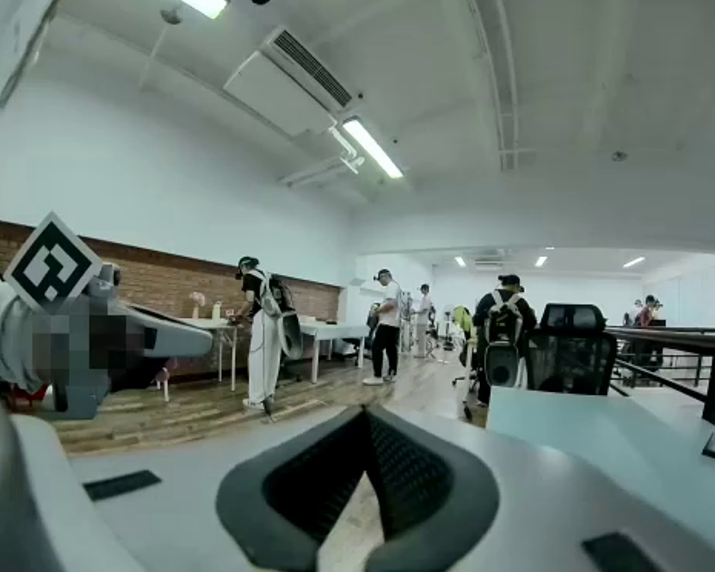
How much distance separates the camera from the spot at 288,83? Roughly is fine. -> 57 in, roughly.
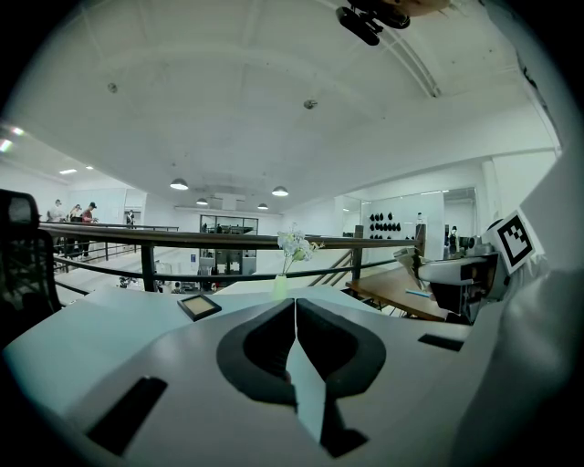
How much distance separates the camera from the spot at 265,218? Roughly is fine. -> 261 in, roughly.
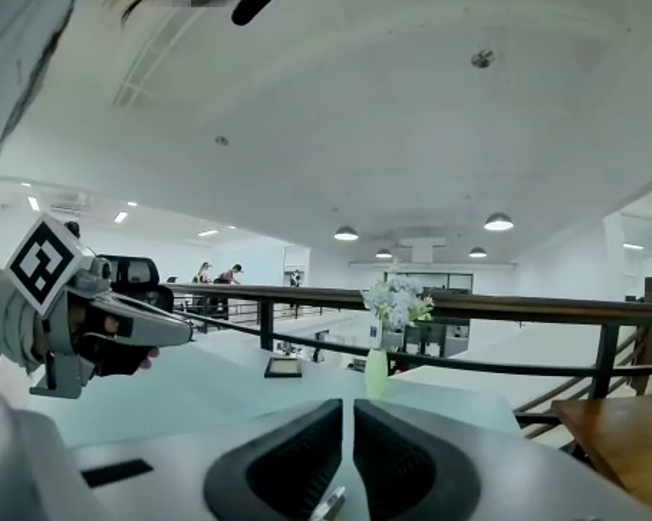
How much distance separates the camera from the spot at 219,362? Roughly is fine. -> 26 in, roughly.
